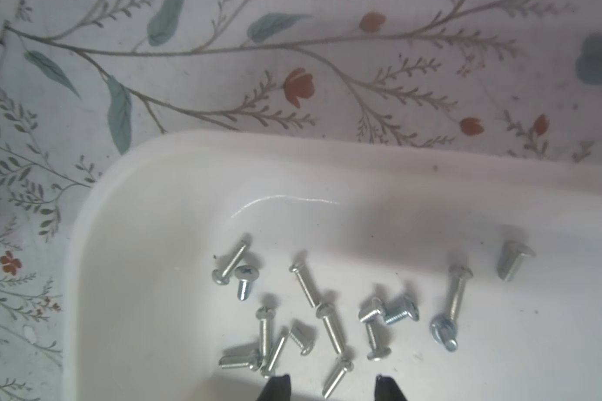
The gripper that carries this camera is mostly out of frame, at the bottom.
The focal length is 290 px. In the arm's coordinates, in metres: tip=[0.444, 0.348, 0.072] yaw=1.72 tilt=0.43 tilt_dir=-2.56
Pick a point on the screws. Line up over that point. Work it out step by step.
Screws: at (329, 325)
Spot straight below the gripper: (351, 328)
Gap right in the image: about -0.011 m
Gap up in the image: about 0.001 m
Image right, in the arm's axes = (cos(yaw), sin(yaw)) = (cos(1.72), sin(1.72)) = (-0.149, 0.989)
Image up, in the arm's axes = (-sin(yaw), cos(yaw)) = (-0.989, -0.149)
Move = gap right * image right + gap up * image up = -0.011 * (-0.149, 0.989) + 0.001 * (-0.989, -0.149) = (0.001, -0.011) m
New position = tip + move = (0.444, 0.348) + (0.001, -0.011) = (0.445, 0.337) m
Distance to move = sqrt(0.001^2 + (-0.011)^2) = 0.011 m
Lined up before the move (within 0.02 m)? 0.011 < 0.02, so yes
